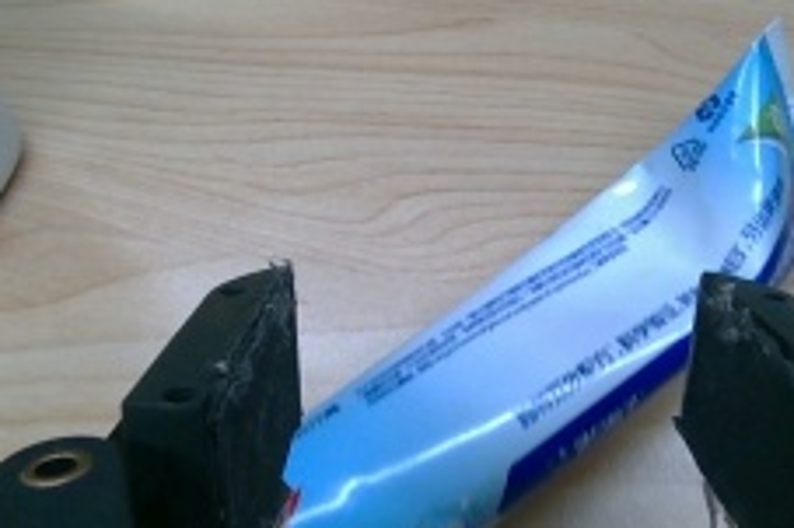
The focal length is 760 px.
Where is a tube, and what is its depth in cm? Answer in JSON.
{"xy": [568, 372], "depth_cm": 14.0}
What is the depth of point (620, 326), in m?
0.145
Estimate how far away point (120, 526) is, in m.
0.061
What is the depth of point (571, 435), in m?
0.138
